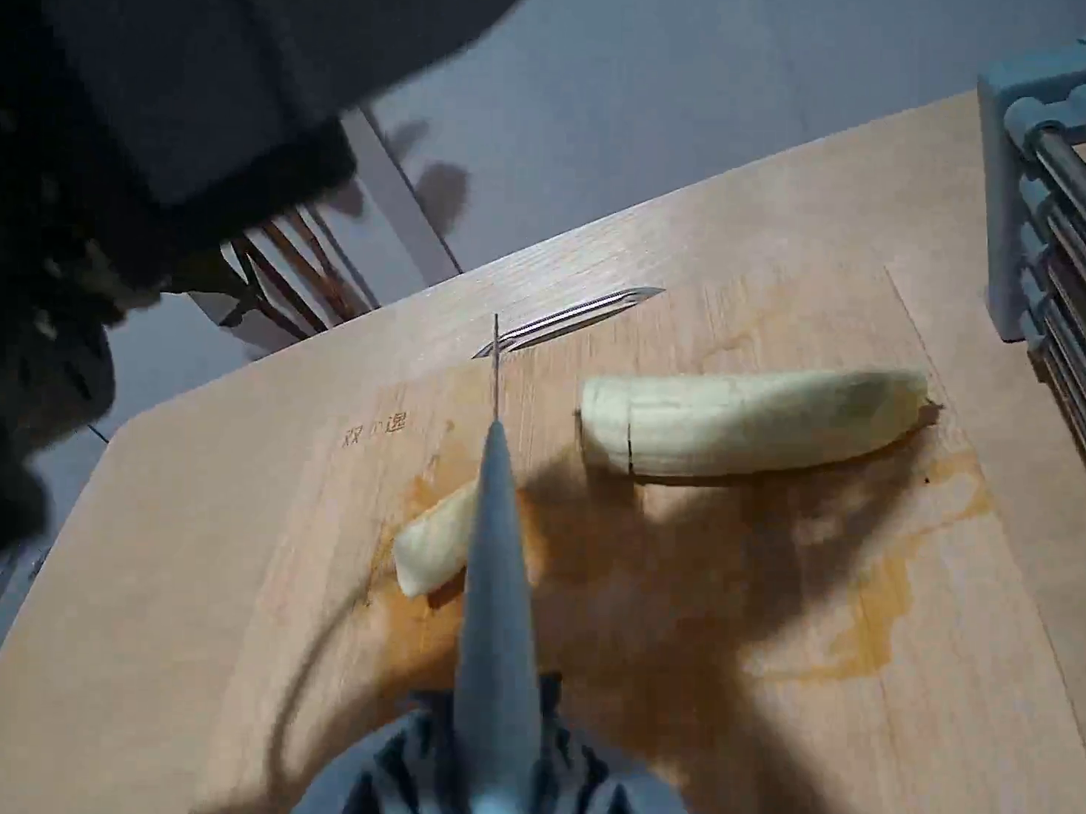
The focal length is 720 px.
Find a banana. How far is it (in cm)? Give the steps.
Position in the image: (743, 421)
Endpoints: (580, 430), (916, 419)
Size in the image = √((916 - 580)² + (430 - 419)²) = 336 px
Real size ≈ 9.7 cm
Depth = focal length · real size / size in the image = 720 · 9.7 / 336 = 20.8 cm
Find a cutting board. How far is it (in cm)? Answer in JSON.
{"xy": [816, 645], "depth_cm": 17.6}
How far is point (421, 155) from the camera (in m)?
1.476
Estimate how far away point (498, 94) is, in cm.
136.4
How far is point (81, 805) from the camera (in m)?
0.292
